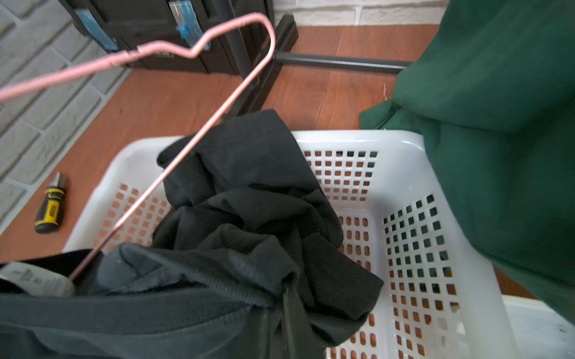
Which way to the white basket @ (438, 316) from the tool tip, left or right?
Answer:
right
In the direction the fingers point, how far is the white basket @ (438, 316) ahead of the jaws (centimeters)?
Answer:
2.7
